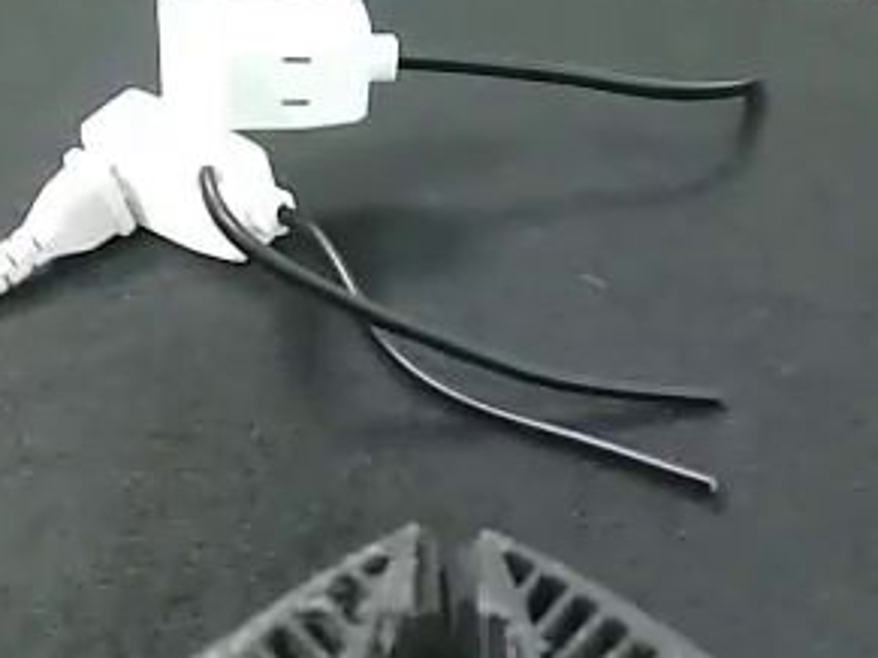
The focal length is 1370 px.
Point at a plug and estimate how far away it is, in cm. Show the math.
Location: (251, 58)
Edges: (161, 58), (396, 58)
Apparent size = 396 − 161 = 235 px
Physical size ≈ 5.4 cm
Depth = focal length × physical size ÷ apparent size = 1370 × 5.4 ÷ 235 = 31.5 cm
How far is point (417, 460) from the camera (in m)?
0.277
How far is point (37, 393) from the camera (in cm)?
29.3
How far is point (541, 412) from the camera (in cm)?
28.5
